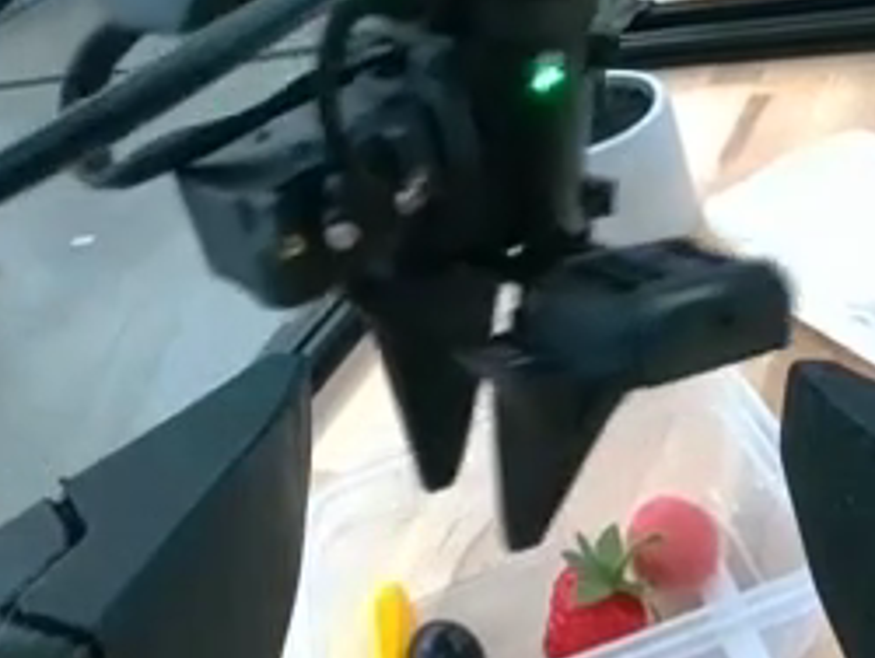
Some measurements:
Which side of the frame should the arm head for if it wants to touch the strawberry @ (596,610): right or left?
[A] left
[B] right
[B] right
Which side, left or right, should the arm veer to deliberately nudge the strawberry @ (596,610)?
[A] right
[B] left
[A] right
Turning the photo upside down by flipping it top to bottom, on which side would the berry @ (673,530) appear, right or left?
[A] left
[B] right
[B] right
